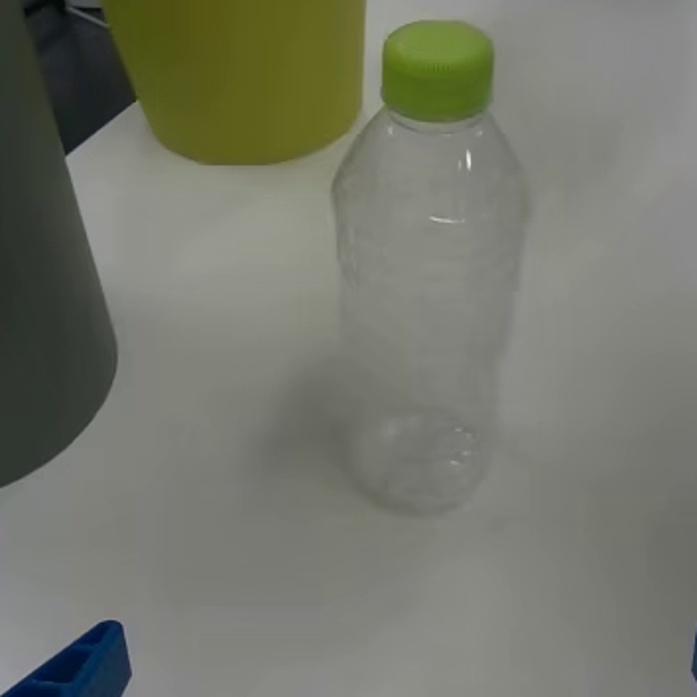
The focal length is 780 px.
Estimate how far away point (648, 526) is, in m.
0.352
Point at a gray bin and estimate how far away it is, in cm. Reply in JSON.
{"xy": [30, 341], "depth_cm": 32.8}
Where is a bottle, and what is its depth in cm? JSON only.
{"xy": [430, 217], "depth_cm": 23.0}
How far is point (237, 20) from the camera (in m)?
0.443
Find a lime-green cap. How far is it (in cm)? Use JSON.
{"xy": [428, 69], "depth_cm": 20.5}
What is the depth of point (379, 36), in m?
0.643
